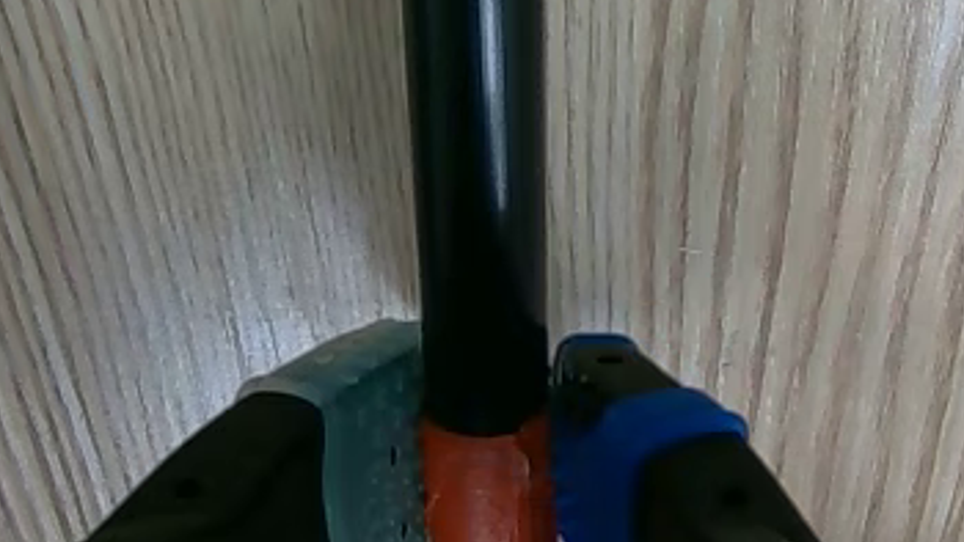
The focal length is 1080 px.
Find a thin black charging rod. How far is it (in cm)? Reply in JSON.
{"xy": [472, 15], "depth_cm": 8.2}
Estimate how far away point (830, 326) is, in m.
0.13
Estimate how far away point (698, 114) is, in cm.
11.3
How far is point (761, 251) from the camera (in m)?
0.12
